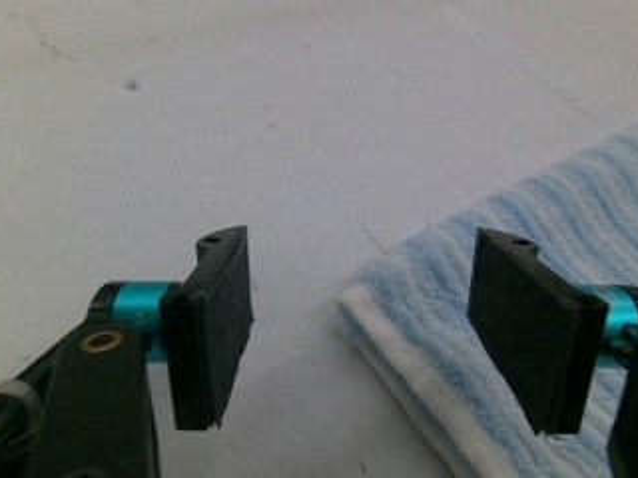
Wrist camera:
At what distance from the camera does point (x=477, y=132) appear (meters)? 0.191 m.
Report the depth value at point (x=351, y=130). [meters] 0.178 m.
Depth estimate for point (x=393, y=234), please. [meters] 0.149 m.
Tell me which of point (x=180, y=339) and point (x=523, y=34) is more distant from the lens. Point (x=523, y=34).
Taking depth into account, what's the distance between point (x=393, y=234) and point (x=537, y=28) (meters)? 0.202 m.
